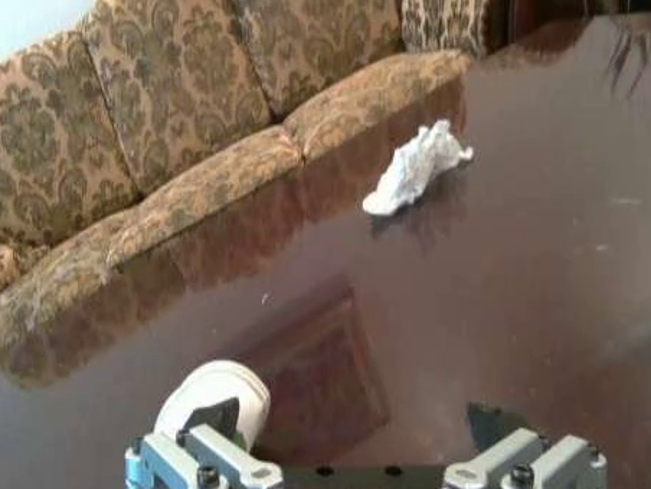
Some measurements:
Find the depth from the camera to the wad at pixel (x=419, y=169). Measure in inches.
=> It's 20.8 in away.
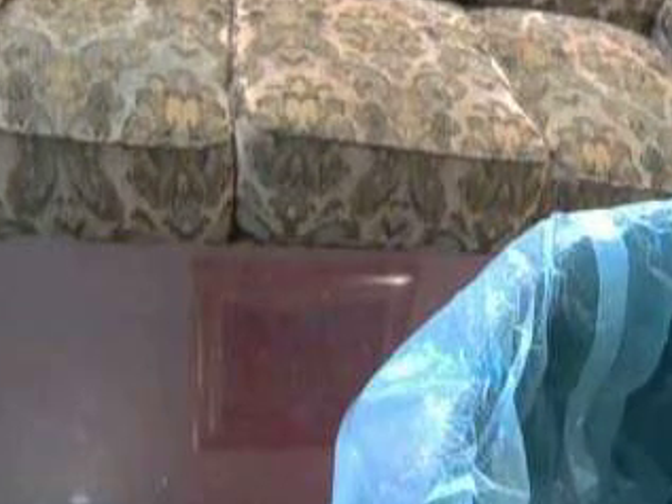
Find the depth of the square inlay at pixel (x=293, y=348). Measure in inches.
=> It's 27.5 in away.
